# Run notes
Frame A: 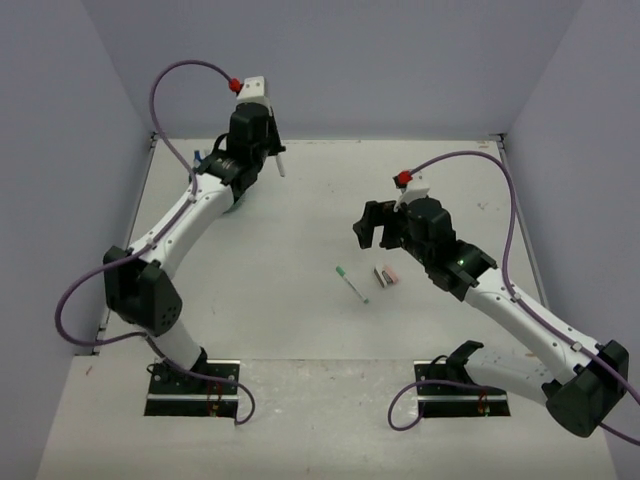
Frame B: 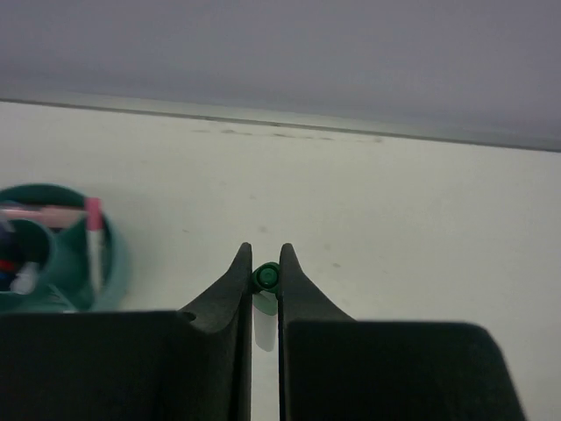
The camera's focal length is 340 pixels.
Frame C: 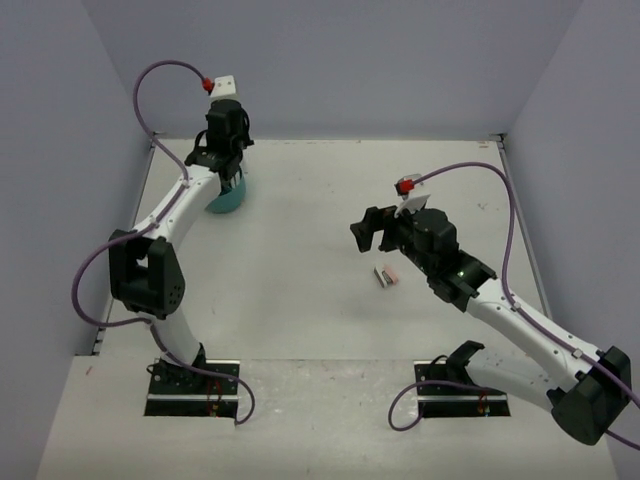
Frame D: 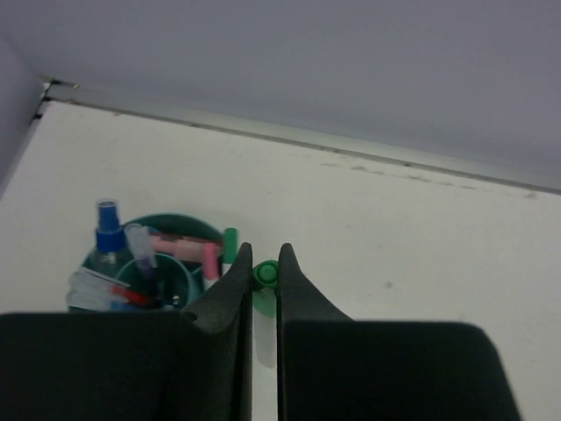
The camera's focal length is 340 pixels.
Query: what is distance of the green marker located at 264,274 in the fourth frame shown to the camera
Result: 5.4 inches
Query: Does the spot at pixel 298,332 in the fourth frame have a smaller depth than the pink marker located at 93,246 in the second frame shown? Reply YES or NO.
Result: YES
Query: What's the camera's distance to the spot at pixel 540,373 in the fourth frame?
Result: 14.7 inches
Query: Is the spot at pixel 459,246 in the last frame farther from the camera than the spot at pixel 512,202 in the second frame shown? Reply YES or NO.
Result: NO
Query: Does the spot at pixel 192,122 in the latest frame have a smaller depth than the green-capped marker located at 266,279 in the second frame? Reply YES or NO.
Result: NO
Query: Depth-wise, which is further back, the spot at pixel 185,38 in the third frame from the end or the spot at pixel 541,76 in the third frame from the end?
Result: the spot at pixel 541,76 in the third frame from the end
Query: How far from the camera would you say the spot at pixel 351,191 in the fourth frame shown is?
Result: 17.2 inches
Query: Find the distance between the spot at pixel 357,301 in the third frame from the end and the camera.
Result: 17.2 inches
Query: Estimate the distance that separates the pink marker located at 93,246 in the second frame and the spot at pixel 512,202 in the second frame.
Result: 22.9 inches
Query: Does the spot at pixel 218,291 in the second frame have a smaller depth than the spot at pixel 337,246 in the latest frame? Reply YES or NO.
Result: YES
